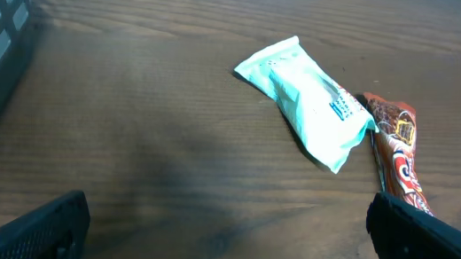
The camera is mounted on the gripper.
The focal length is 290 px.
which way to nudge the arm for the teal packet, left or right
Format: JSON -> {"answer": "right"}
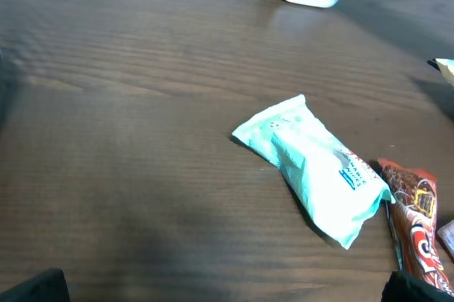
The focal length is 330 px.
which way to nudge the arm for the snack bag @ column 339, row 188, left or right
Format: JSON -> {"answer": "right"}
